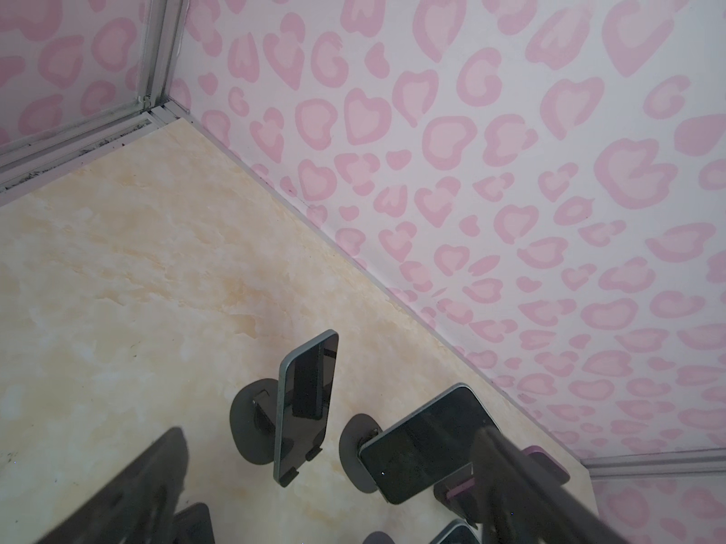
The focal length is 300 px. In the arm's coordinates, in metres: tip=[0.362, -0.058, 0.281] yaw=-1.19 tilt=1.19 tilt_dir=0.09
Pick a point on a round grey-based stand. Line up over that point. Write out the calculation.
Round grey-based stand: pixel (360, 429)
Going straight down, the gripper lands at: (152, 491)
Offset right in the image ≈ 0.239 m
Offset up in the image ≈ 0.069 m
Image right, in the arm's axes = (cos(yaw), sin(yaw)) = (cos(-1.19), sin(-1.19)) = (0.372, -0.928)
Image up, in the arm's axes = (-sin(yaw), cos(yaw)) = (0.928, 0.372)
Move = offset right · image right + offset up · image up = 0.239 · (0.372, -0.928) + 0.069 · (0.928, 0.372) = (0.153, -0.196) m
Target = tip + move = (0.362, -0.058) + (0.153, -0.196) = (0.515, -0.254) m
Length of the move = √(0.153² + (-0.196)²) = 0.249 m
Lined up already (within 0.02 m)? 0.249 ≥ 0.02, so no
